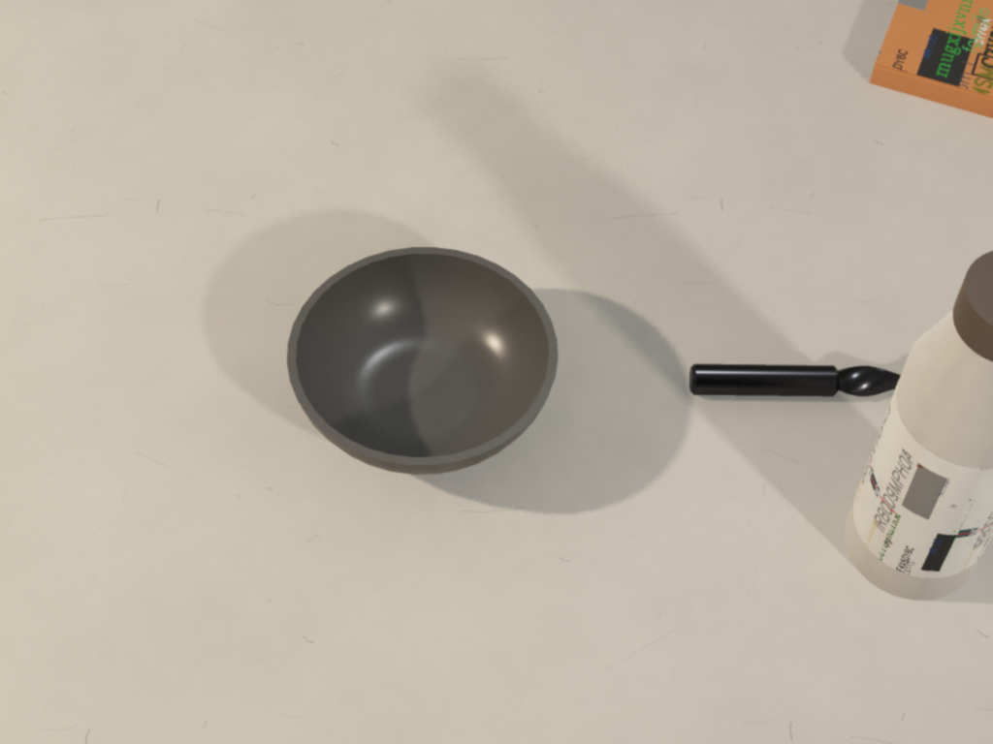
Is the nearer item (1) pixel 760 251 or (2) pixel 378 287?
(2) pixel 378 287

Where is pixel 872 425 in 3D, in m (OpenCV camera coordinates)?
(0.129, 0.018, 0.564)

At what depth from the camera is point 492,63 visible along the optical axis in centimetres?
66.4

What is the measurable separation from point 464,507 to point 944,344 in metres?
0.171

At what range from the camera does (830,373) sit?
1.847ft

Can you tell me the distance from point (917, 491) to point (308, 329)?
0.207 m

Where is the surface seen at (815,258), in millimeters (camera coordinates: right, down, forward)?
(118, -42, 607)

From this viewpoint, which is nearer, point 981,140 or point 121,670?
point 121,670

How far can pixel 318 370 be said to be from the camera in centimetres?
55.6

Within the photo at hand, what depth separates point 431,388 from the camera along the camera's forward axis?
56.5 cm

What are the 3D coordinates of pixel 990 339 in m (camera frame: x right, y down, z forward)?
(0.129, -0.008, 0.428)

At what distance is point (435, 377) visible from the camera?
1.862 feet

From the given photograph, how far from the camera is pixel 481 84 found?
2.154 ft

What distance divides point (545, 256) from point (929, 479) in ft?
0.609

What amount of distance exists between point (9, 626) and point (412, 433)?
14.3 cm

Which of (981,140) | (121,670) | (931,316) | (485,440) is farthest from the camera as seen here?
(981,140)

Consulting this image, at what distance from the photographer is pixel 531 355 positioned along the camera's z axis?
558mm

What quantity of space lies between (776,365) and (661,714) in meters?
0.133

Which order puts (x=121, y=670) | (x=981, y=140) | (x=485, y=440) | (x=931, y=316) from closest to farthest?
(x=121, y=670) → (x=485, y=440) → (x=931, y=316) → (x=981, y=140)

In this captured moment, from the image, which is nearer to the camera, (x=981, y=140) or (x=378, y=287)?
(x=378, y=287)

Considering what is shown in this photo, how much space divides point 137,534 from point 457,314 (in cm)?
13.3

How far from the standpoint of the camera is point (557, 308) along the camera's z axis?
0.591 meters

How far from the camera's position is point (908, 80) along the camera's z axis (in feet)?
2.140
